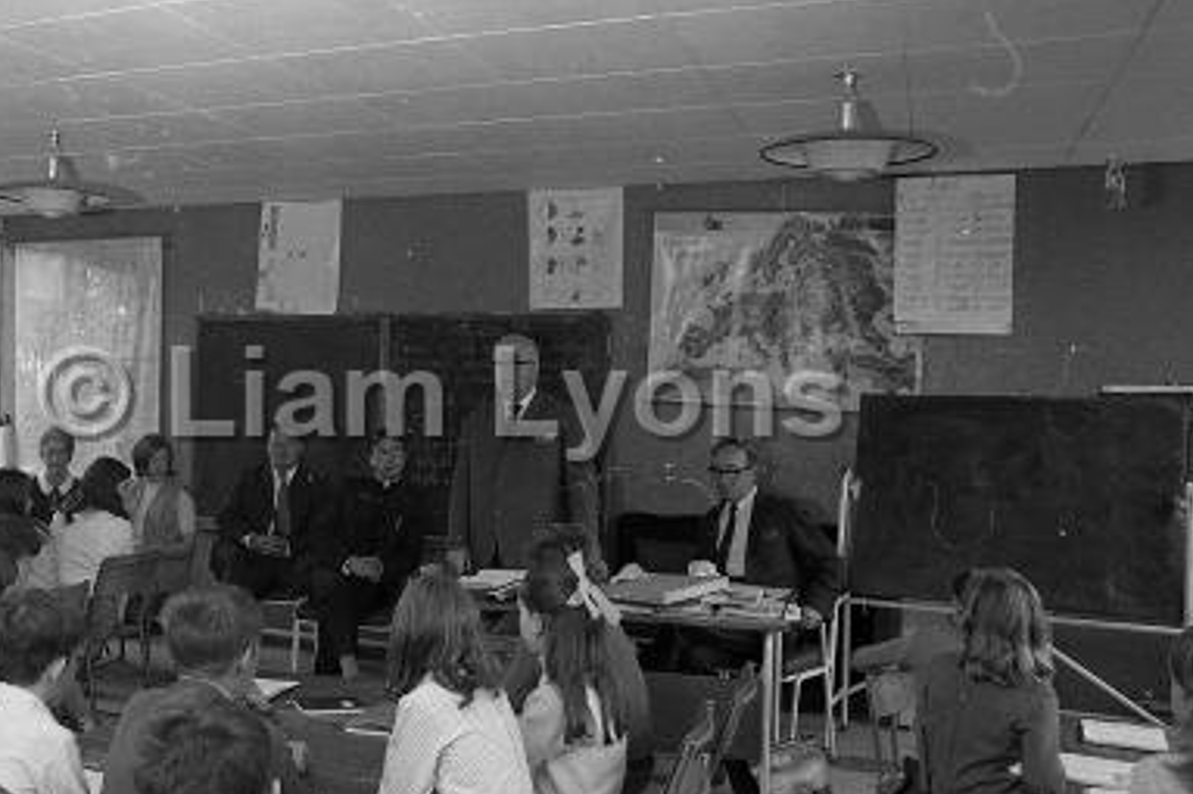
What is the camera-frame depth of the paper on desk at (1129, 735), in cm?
338.9
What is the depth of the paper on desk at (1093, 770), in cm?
305.9
